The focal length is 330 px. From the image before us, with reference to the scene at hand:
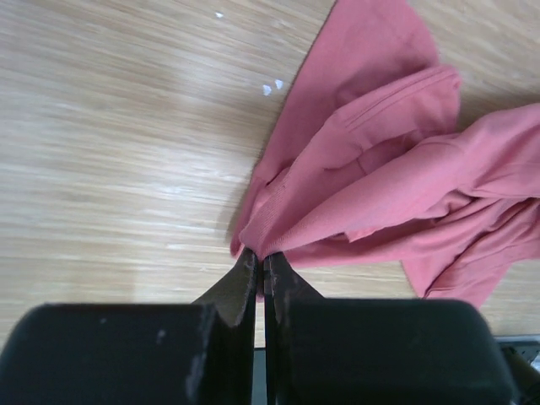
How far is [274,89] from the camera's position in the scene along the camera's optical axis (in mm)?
251

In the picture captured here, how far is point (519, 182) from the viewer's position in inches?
13.73

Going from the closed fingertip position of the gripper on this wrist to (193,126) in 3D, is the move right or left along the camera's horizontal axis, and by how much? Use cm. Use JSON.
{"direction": "left", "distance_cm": 5.3}

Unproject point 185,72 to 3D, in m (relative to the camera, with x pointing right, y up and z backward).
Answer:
(-0.059, 0.091, -0.227)

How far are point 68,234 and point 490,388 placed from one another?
0.909ft

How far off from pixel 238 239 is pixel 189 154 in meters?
0.086

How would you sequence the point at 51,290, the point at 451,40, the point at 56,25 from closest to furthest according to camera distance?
the point at 56,25
the point at 51,290
the point at 451,40

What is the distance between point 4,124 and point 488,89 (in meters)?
0.400

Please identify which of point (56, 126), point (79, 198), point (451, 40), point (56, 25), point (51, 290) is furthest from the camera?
point (451, 40)

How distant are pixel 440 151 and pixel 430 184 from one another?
31mm

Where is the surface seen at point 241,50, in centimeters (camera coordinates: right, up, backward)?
(-2.1, 10.9, -23.3)

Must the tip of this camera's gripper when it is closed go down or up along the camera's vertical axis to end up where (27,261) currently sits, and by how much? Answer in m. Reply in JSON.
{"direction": "down", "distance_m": 0.025}

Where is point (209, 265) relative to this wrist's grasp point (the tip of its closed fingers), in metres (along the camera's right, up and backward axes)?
(-0.052, -0.037, -0.148)

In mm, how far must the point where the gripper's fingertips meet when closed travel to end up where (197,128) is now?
132

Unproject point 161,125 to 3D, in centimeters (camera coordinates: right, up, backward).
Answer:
(-7.8, 5.7, -23.6)

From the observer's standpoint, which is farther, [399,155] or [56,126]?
[399,155]

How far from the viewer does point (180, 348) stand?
3.1 centimetres

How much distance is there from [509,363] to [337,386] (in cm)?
65.2

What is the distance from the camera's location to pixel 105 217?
25.0cm

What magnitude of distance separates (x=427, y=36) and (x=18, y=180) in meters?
0.327

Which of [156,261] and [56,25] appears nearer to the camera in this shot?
[56,25]

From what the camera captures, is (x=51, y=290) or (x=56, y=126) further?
(x=51, y=290)

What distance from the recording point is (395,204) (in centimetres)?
29.5

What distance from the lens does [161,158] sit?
0.806 feet

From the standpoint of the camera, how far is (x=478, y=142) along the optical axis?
0.305m

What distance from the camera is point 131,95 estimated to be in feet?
0.730

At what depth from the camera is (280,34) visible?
237mm
